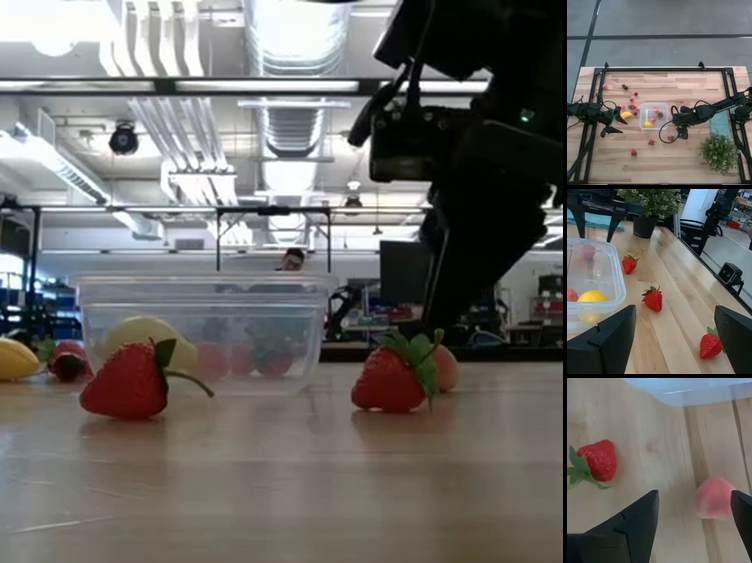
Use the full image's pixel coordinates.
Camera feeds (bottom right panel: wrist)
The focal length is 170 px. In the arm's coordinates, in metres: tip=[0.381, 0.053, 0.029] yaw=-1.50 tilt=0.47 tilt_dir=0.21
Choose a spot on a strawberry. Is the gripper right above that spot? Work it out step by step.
Strawberry: at (595, 460)
Going straight down, the gripper lands at: (699, 496)
Error right in the image: about -0.075 m
Error up in the image: about 0.026 m
Image right, in the arm's axes = (cos(yaw), sin(yaw)) = (cos(-1.50), sin(-1.50)) = (0.071, -0.997)
Image up, in the arm's axes = (-sin(yaw), cos(yaw)) = (0.997, 0.071)
Move = error right * image right + error up * image up = -0.075 * (0.071, -0.997) + 0.026 * (0.997, 0.071) = (0.021, 0.077) m
Goal = tip + move = (0.381, 0.053) + (0.021, 0.077) = (0.402, 0.130) m
Length of the move = sqrt(0.021^2 + 0.077^2) = 0.080 m
Lined up (within 0.02 m)? 0.080 >= 0.02, so no
